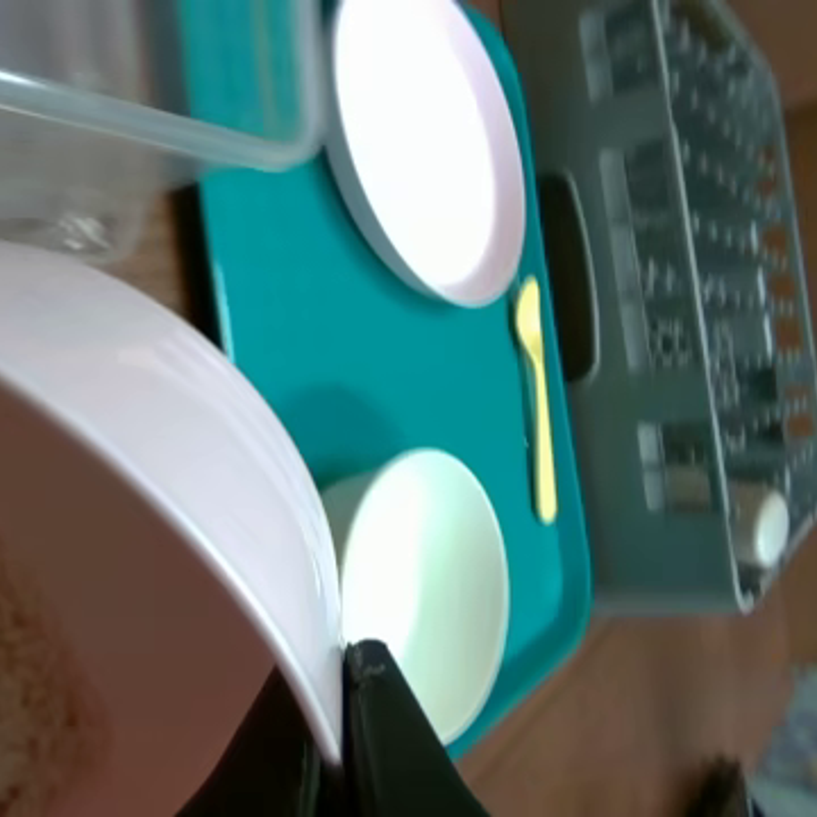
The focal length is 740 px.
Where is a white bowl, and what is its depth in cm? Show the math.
Pixel: (409, 511)
Edge pixels: (403, 454), (446, 742)
Size in pixels = √((446 - 403)² + (742 - 454)²) = 291 px
True size ≈ 11.9 cm
Depth = focal length × true size / size in pixels = 740 × 11.9 / 291 = 30.3 cm
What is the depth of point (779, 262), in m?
0.847
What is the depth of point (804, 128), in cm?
100.8
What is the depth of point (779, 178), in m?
0.843
